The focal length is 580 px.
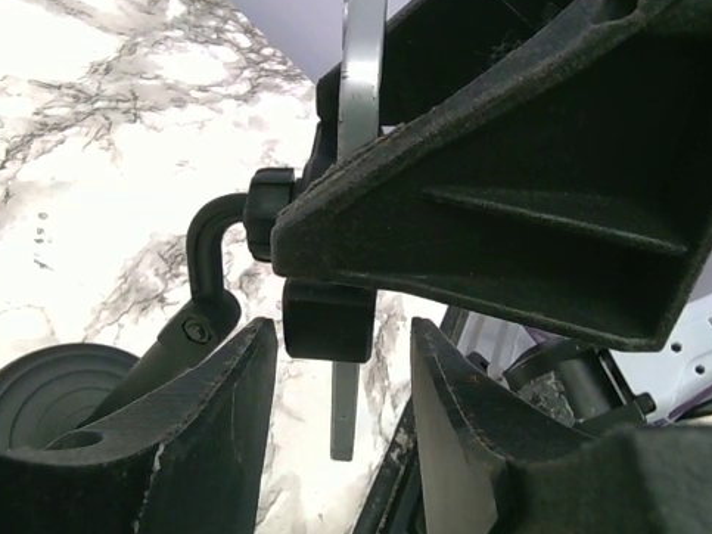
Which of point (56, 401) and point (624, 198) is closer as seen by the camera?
point (624, 198)

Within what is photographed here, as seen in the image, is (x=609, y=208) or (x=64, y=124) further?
(x=64, y=124)

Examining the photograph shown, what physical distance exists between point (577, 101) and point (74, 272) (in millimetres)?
325

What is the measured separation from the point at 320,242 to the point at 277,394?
0.945 feet

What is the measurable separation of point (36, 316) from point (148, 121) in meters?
0.197

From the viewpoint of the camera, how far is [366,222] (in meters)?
0.115

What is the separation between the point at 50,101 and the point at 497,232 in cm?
39.5

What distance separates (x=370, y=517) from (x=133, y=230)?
247mm

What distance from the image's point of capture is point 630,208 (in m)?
0.105

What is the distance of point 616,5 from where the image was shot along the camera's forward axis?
0.084 metres

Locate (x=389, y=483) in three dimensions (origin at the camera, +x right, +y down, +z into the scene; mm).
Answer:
(24, 151, 407)

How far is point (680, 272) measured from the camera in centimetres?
10.1

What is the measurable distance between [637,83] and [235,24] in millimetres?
597

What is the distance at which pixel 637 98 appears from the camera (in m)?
0.095

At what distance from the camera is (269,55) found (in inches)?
24.50

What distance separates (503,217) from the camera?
107mm

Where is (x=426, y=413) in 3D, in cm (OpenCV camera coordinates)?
(1.3, 2.8, 11.0)

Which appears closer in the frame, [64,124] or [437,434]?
[437,434]

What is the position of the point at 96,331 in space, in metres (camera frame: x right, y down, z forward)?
(-0.149, 0.037, 0.335)

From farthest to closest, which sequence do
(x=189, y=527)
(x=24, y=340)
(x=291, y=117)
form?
(x=291, y=117) > (x=24, y=340) > (x=189, y=527)

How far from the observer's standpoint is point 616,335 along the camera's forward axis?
4.38 inches

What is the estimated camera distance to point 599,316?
11.4cm

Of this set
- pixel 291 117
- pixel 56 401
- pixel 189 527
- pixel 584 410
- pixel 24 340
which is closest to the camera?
pixel 189 527
